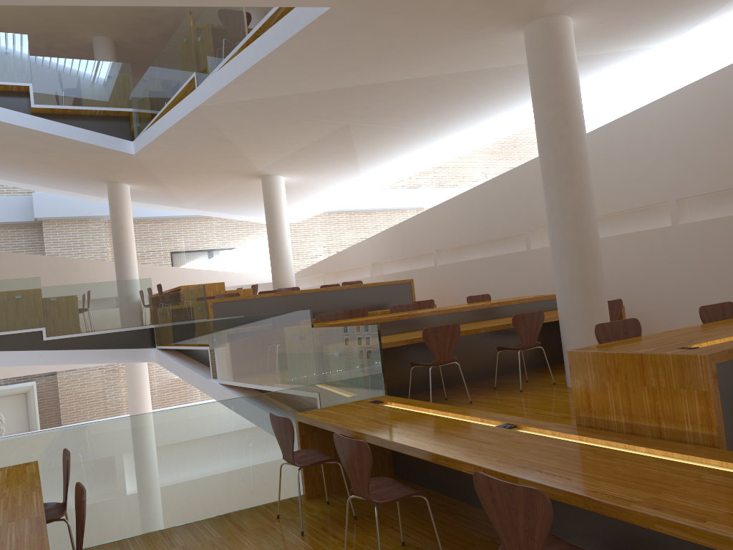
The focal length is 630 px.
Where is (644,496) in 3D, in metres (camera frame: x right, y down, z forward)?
(0.93, 0.74, 2.12)

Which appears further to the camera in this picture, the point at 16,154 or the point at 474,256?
the point at 16,154

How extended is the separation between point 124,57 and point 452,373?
11185 mm

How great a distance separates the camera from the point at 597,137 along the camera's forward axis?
745 centimetres

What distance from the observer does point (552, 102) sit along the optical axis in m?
5.55

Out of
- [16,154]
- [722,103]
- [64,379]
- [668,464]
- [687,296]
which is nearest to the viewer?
[668,464]

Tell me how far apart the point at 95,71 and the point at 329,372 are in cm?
743

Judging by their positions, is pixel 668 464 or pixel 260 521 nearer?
pixel 668 464

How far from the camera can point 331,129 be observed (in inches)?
351

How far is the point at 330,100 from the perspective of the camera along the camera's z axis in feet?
25.4

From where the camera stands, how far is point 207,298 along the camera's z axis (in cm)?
981

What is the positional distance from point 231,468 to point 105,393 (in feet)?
36.4

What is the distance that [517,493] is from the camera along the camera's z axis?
2.11m

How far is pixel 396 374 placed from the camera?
618 cm

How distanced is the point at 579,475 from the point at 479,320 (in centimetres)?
439

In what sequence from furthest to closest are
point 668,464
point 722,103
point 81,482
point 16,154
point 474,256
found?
point 16,154 > point 474,256 > point 722,103 > point 81,482 > point 668,464

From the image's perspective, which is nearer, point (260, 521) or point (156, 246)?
point (260, 521)

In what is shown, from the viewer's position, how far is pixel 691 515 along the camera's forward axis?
1919 mm

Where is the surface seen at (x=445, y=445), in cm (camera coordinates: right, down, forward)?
(39, 84, 311)

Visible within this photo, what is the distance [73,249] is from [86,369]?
2.68 metres

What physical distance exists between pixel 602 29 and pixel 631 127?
57.2 inches

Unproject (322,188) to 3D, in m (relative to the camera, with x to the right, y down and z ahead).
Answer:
(-0.90, -1.76, 12.95)

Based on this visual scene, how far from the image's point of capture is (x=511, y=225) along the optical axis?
8.85 metres
